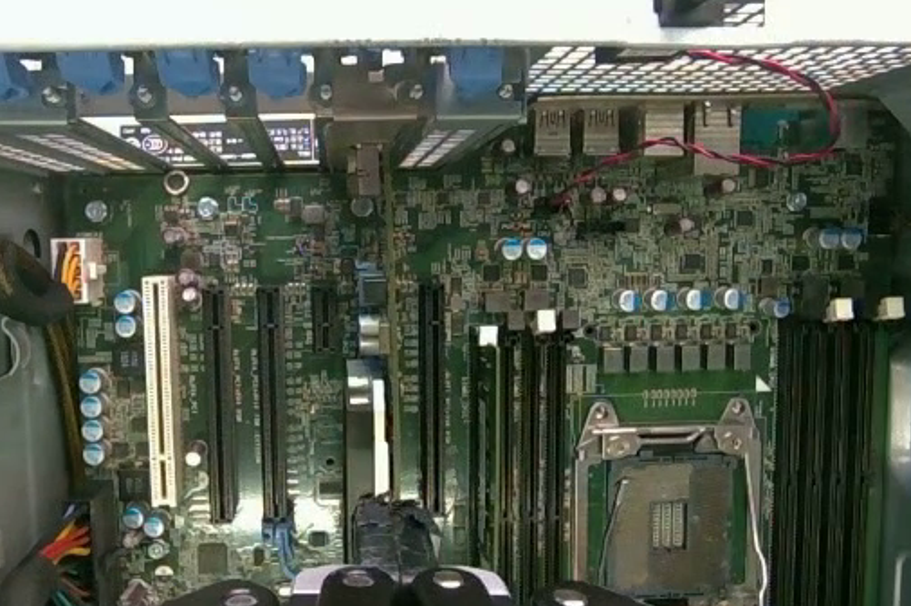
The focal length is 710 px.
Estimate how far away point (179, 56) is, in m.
0.145
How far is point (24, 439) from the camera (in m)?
0.241
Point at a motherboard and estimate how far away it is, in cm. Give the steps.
Location: (599, 370)
Edges: (80, 362), (868, 383)
Apparent span = √((868 − 80)² + (383 − 362)²) = 788 px
Physical span ≈ 31.1 cm
Distance from the camera = focal length × physical span ÷ apparent span = 710 × 31.1 ÷ 788 = 28.0 cm
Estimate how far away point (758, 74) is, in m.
0.210
